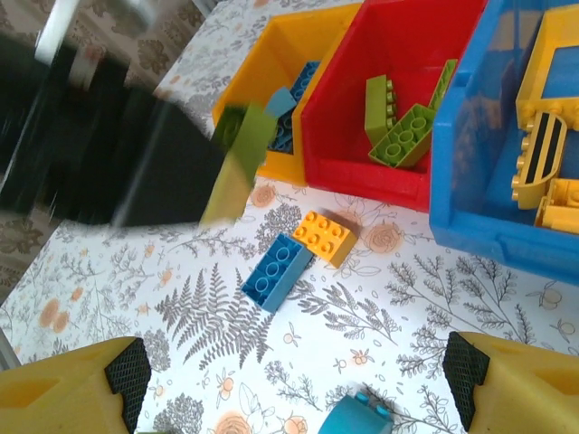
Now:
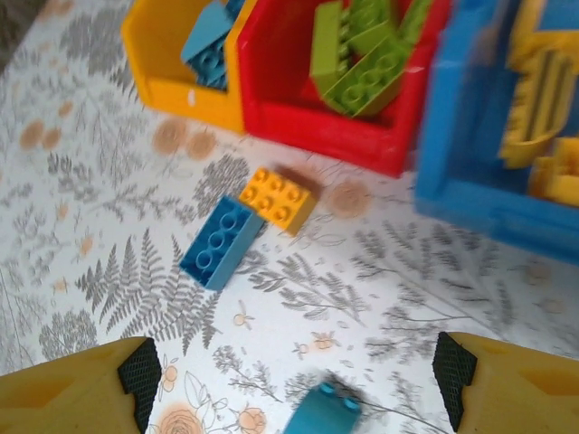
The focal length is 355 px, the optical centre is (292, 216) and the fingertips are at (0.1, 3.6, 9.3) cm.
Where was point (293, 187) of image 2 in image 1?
[337, 226]
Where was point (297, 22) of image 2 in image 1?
[349, 95]
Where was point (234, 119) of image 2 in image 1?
[296, 174]
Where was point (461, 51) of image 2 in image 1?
[450, 116]
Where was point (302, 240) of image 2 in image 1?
[344, 271]
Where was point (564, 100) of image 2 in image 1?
[558, 150]
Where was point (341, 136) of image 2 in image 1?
[384, 181]
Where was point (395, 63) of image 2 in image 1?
[424, 124]
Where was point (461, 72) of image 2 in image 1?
[451, 131]
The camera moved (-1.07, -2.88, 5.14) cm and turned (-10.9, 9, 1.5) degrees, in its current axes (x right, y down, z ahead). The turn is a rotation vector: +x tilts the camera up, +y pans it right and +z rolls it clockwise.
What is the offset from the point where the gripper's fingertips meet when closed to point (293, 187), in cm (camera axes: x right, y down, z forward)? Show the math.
In image 1: (337, 226)
Lens distortion: small
Without the rotation = (337, 226) rotated by (10.9, -9, -1.5) degrees = (280, 158)
Shift in y = 158 - 187 = -29 px
Pixels from centre = 158 - 216 = -58 px
Depth = (focal length * move down - pixels from centre * move ahead) / shift = (355 * (-2.88) - (-58) * 5.14) / (-29) = (-1022.4 - (-298.12)) / (-29) = -724.28 / (-29) = 25.0 cm
Right of the camera = (x - centre x) * depth / focal length = (293 - 292) * 25.0 / 355 = 0.1 cm
Down from the camera = (y - centre y) * depth / focal length = (187 - 216) * 25.0 / 355 = -2.0 cm
Offset = (right, down, depth) - fingertips = (0.1, -2.0, 25.0) - (0.1, 3.6, 9.3) = (0.0, -5.6, 15.7) cm
Between the fingers? no
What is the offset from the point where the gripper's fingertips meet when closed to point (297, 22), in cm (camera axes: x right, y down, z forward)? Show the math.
In image 1: (349, 95)
Lens distortion: small
Without the rotation = (349, 95) rotated by (10.9, -9, -1.5) degrees = (291, 15)
Shift in y = 15 - 22 = -7 px, too small to triangulate
Depth ≈ 25.1 cm
Right of the camera ≈ 0.4 cm
Down from the camera ≈ -13.9 cm
Offset = (right, down, depth) - fingertips = (0.4, -13.9, 25.1) - (0.1, 3.6, 9.3) = (0.3, -17.5, 15.8) cm
Between the fingers? no
